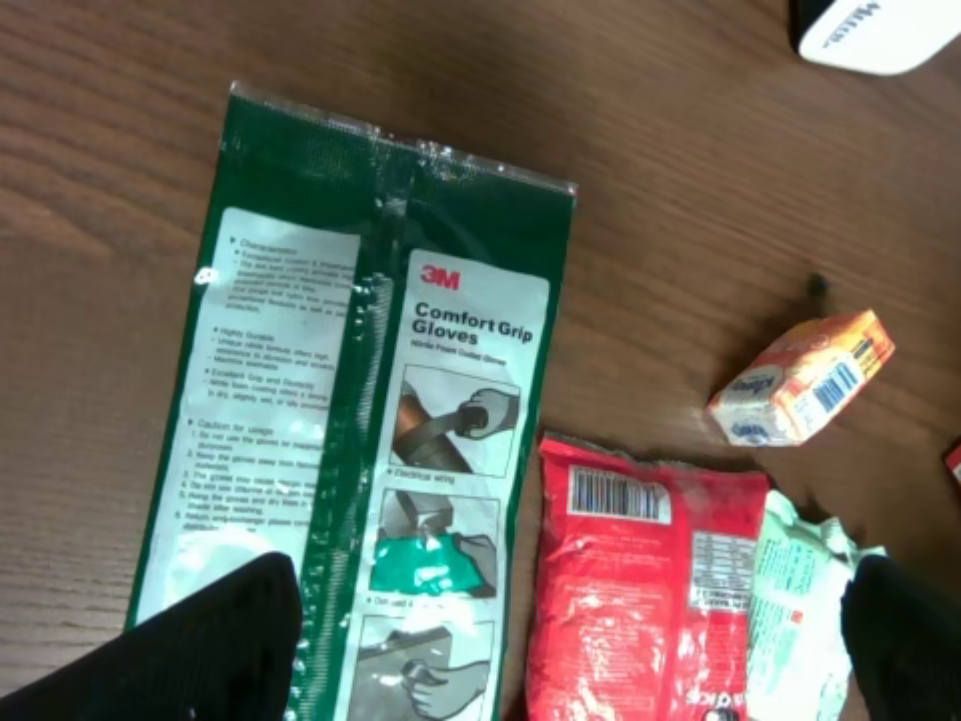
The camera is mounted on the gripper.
Q: If you faced the camera, which of your ears, right or left, would be nearer to the small orange box @ (805,377)?
A: left
Q: Trimming the picture strip by strip from its bottom, does the white barcode scanner @ (867,37) survive longer than the green glove pack @ (377,273)?
A: yes
Q: From the camera's view, which way, right or left, would the green glove pack @ (377,273) need to slide to meet the gripper?
A: right
